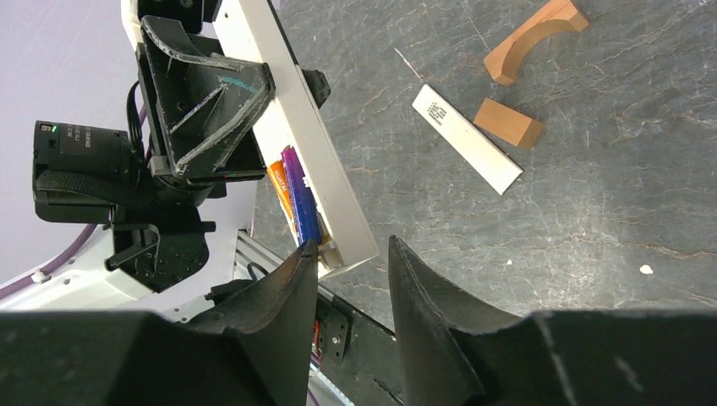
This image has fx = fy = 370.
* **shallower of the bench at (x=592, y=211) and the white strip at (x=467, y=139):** the bench
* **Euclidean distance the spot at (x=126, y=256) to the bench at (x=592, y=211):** 37.1 cm
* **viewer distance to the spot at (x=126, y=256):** 29.8 cm
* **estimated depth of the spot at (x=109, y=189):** 26.0 cm
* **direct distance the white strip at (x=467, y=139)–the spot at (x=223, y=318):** 33.1 cm
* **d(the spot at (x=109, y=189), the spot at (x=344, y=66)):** 36.3 cm
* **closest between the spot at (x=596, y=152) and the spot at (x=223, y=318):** the spot at (x=223, y=318)
